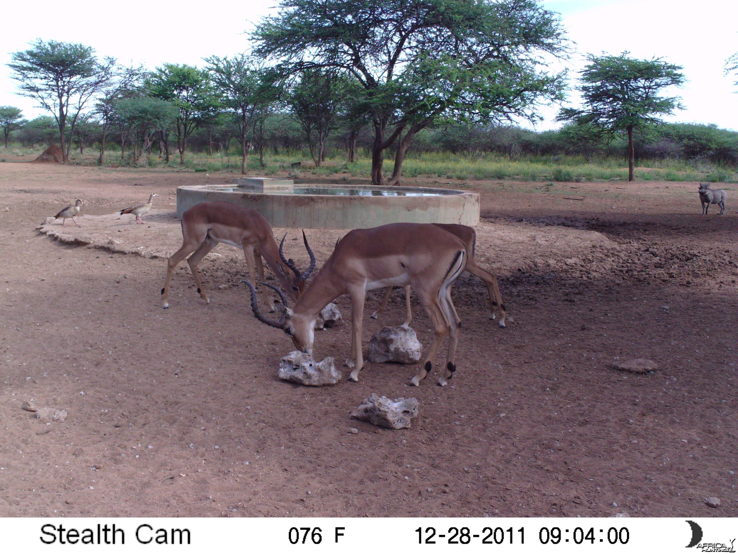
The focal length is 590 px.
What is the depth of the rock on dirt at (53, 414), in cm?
389.6
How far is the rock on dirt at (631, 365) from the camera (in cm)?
499.6
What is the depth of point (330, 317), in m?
6.227
